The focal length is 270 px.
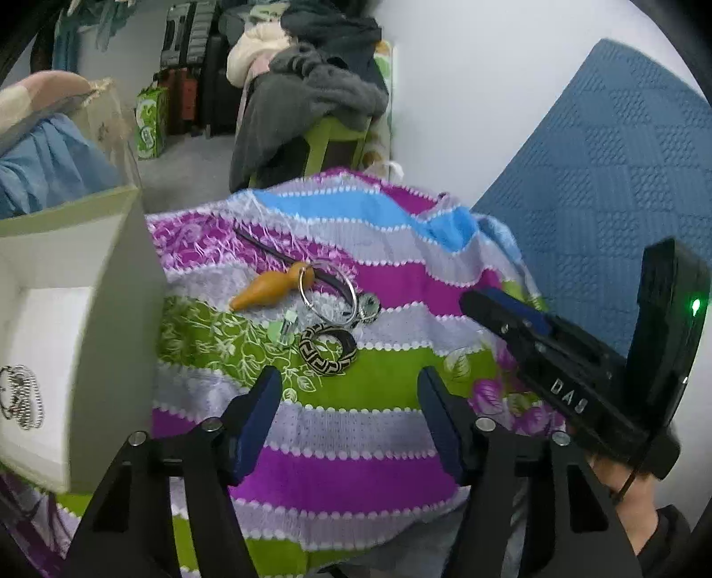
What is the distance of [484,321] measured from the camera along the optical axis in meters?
0.151

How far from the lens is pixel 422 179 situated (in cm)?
66.1

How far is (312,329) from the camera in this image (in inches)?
9.02

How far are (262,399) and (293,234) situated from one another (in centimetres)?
22.7

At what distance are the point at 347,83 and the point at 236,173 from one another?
1.549 ft

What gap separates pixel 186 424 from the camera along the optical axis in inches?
5.95

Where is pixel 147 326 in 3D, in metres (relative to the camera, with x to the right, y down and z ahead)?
(-0.147, 0.020, 0.159)

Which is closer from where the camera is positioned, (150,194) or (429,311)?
(429,311)

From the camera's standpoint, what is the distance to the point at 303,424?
0.190 meters

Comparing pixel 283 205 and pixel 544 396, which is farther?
pixel 283 205

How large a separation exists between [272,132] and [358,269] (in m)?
0.504

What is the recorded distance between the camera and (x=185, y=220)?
233mm

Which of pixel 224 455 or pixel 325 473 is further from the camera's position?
pixel 325 473

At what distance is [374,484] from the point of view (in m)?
0.167

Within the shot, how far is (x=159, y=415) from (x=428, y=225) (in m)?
0.398

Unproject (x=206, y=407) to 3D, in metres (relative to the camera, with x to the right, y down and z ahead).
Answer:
(-0.096, 0.074, 0.156)

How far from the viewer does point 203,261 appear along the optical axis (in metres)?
0.235

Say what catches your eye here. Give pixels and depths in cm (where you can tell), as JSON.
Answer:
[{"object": "striped cloth", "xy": [356, 418], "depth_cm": 20.2}, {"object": "pale green box", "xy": [116, 320], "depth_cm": 10.9}, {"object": "silver bangle", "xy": [329, 291]}, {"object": "orange drop pendant", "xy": [272, 291], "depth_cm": 23.0}, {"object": "black patterned ring bangle", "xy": [328, 349]}, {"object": "silver chain", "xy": [20, 396]}]
